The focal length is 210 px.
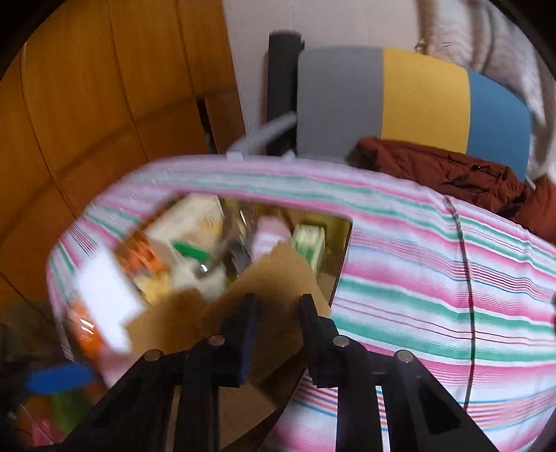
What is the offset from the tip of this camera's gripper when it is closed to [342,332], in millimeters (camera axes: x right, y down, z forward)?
(56, 41, 42)

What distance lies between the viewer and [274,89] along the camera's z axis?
841mm

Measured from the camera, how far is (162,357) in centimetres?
6.8

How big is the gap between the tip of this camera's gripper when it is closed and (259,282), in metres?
0.018

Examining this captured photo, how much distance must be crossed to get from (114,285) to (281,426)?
0.587 feet

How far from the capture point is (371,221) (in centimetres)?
26.0

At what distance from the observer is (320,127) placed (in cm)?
78.3

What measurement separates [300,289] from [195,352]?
0.252 ft

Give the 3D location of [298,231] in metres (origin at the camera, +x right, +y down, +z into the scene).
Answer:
(0.023, -0.013, 0.222)

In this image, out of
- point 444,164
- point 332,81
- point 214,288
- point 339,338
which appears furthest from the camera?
point 332,81

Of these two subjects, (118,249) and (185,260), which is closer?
(185,260)

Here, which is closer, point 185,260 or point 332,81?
point 185,260

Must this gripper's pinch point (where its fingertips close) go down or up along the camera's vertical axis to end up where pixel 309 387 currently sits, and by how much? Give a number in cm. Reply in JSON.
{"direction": "down", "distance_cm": 7.7}

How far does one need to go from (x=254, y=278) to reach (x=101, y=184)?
795 millimetres

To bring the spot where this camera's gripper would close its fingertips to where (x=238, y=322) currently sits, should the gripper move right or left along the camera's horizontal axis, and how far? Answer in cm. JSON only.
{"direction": "left", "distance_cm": 1.8}

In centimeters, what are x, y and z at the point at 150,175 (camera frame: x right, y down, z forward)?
(-36.8, -20.1, 52.2)

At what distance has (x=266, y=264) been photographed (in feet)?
0.431

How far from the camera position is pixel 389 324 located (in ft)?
0.546

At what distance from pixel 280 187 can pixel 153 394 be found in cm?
33.4

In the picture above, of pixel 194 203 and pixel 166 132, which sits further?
pixel 166 132

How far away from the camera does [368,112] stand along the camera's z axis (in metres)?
0.654

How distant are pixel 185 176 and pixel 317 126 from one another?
60.6 centimetres

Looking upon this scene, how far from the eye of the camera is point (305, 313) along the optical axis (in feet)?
0.339

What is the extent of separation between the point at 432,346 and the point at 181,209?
317mm

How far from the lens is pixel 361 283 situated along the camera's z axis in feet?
0.665

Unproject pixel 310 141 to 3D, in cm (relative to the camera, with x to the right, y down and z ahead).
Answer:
(14.4, -44.1, 83.8)

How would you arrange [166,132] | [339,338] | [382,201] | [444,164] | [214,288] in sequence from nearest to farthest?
[339,338], [214,288], [382,201], [444,164], [166,132]
